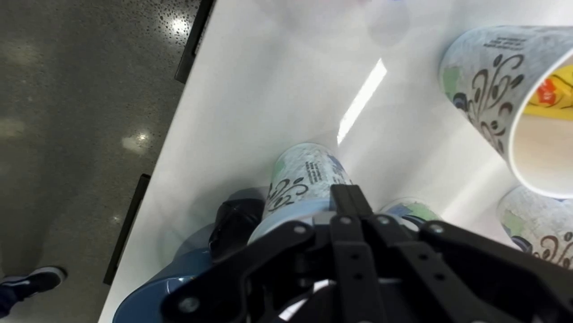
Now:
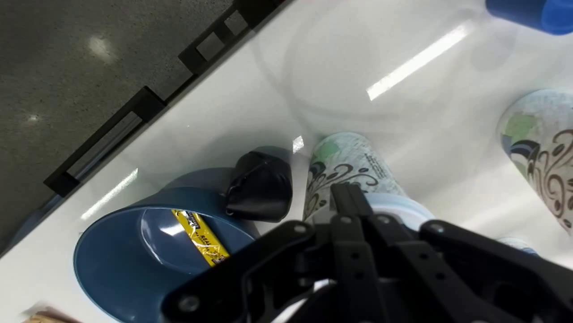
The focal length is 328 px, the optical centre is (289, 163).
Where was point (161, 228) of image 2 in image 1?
hidden
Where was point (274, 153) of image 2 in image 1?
[243, 195]
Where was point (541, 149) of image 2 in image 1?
[467, 98]
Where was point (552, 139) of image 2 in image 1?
[471, 85]
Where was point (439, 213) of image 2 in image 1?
[434, 188]
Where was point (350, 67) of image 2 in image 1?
[268, 97]
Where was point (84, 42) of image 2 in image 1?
[118, 145]
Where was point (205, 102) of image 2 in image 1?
[167, 177]
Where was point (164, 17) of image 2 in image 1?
[170, 97]
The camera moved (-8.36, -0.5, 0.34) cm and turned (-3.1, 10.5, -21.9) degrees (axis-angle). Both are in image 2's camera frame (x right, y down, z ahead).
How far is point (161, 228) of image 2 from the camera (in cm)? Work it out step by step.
In image 1: hidden, so can't triangulate
Estimated depth ≈ 32.7 cm
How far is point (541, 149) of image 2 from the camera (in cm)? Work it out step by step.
In image 1: (467, 98)
Lens distortion: small
Without the rotation = (467, 98) rotated by (3.1, -10.5, 21.9) degrees = (411, 141)
Disparity in x = 411 - 541 = -130 px
Pixels from centre = 411 - 289 = 122 px
Depth = (focal length * move right - pixels from centre * move ahead) / disparity = (328 * (-8.36) - 122 * 0.34) / (-130) = (-2742.08 - 41.48) / (-130) = -2783.56 / (-130) = 21.4 cm
